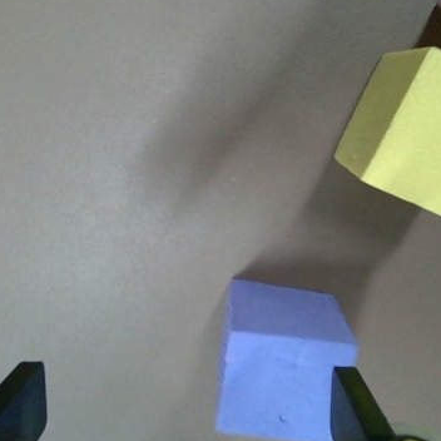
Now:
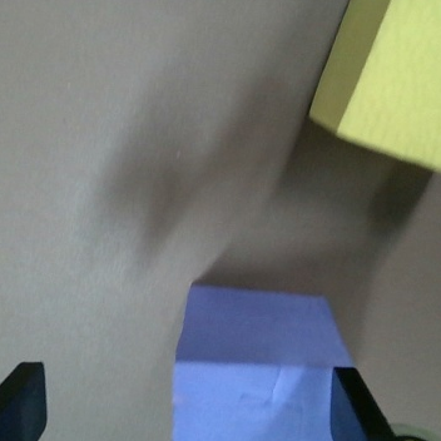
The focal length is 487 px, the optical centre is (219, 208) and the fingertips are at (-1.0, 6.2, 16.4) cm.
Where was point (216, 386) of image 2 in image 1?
[258, 350]
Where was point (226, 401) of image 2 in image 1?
[264, 362]
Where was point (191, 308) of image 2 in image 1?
[234, 295]
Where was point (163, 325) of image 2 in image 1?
[207, 306]
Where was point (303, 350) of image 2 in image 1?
[320, 330]
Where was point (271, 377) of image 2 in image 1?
[298, 347]
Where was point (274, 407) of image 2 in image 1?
[299, 369]
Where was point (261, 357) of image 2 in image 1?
[291, 332]
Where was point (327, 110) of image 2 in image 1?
[351, 160]
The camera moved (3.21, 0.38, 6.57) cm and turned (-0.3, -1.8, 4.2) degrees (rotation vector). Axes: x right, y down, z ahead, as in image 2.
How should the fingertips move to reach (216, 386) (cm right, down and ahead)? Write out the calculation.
In image 1: (258, 350)
Lens distortion: small
With the camera's turn undone = (258, 350) rotated by (0.3, 1.8, -4.2) degrees = (284, 344)
Disparity in x = 284 − 216 = 68 px
Pixels from centre = 284 − 219 = 65 px
Depth = (focal length × move right − pixels from centre × move ahead) ÷ disparity = (487 × 3.21 − 65 × 6.57) ÷ 68 = (1563.27 − 427.05) ÷ 68 = 1136.22 ÷ 68 = 16.7 cm
Right of the camera = (x − centre x) × depth ÷ focal length = (216 − 219) × 16.7 ÷ 487 = -0.1 cm
Down from the camera = (y − centre y) × depth ÷ focal length = (386 − 208) × 16.7 ÷ 487 = 6.1 cm
Offset = (right, down, depth) − fingertips = (-0.1, 6.1, 16.7) − (-1.0, 6.2, 16.4) = (0.9, -0.1, 0.3) cm
If I closed now, would that point be between the fingertips? yes
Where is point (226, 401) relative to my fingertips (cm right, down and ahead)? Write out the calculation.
In image 1: (264, 362)
Lens distortion: small
With the camera's turn undone = (264, 362) rotated by (0.3, 1.8, -4.2) degrees = (290, 356)
Disparity in x = 290 − 226 = 64 px
Pixels from centre = 290 − 219 = 71 px
Depth = (focal length × move right − pixels from centre × move ahead) ÷ disparity = (487 × 3.21 − 71 × 6.57) ÷ 64 = (1563.27 − 466.47) ÷ 64 = 1096.8 ÷ 64 = 17.1 cm
Right of the camera = (x − centre x) × depth ÷ focal length = (226 − 219) × 17.1 ÷ 487 = 0.2 cm
Down from the camera = (y − centre y) × depth ÷ focal length = (401 − 208) × 17.1 ÷ 487 = 6.8 cm
Offset = (right, down, depth) − fingertips = (0.2, 6.8, 17.1) − (-1.0, 6.2, 16.4) = (1.2, 0.6, 0.7) cm
If I closed now, would that point be between the fingertips? maybe
